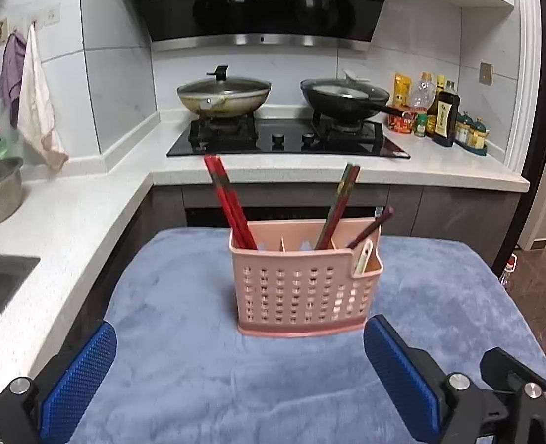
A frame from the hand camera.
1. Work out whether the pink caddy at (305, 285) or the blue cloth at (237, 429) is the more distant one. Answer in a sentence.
As for the pink caddy at (305, 285) and the blue cloth at (237, 429), the farther away is the pink caddy.
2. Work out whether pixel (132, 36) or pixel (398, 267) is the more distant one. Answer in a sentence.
As for pixel (132, 36) and pixel (398, 267), the farther away is pixel (132, 36).
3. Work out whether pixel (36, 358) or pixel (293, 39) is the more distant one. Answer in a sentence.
As for pixel (36, 358) and pixel (293, 39), the farther away is pixel (293, 39).
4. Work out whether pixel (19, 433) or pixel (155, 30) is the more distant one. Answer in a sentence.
As for pixel (19, 433) and pixel (155, 30), the farther away is pixel (155, 30).
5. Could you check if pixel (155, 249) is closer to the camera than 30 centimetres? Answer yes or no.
no
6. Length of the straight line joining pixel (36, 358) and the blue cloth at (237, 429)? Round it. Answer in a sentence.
The 3D distance between pixel (36, 358) and the blue cloth at (237, 429) comes to 27 centimetres.
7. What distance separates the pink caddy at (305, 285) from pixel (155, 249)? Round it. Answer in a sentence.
The direct distance between the pink caddy at (305, 285) and pixel (155, 249) works out to 34 centimetres.
